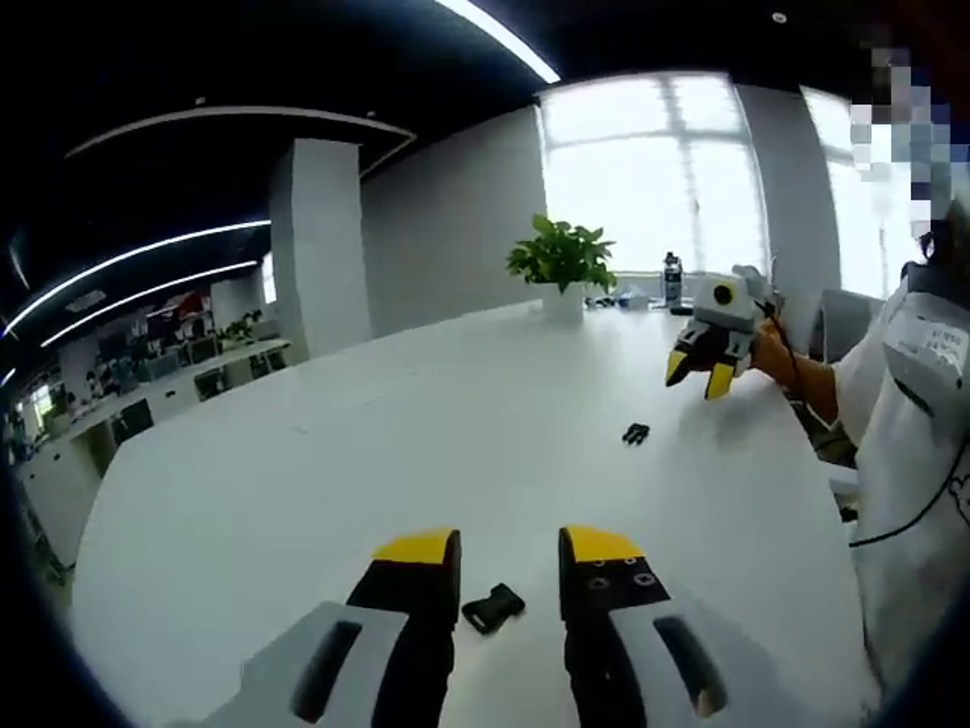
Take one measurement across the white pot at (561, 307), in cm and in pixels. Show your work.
Actual size ≈ 13.2 cm
Edges: (543, 304), (582, 304)
Apparent size = 582 − 543 = 39 px
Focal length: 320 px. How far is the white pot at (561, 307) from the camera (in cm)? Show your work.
Depth = focal length × actual size / apparent size = 320 × 13.2 / 39 = 108.3 cm
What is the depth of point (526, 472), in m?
0.268
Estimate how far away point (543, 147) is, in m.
2.210
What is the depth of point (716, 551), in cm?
14.6
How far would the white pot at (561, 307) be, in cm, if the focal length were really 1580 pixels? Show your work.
Depth = focal length × actual size / apparent size = 1580 × 13.2 / 39 = 534.8 cm
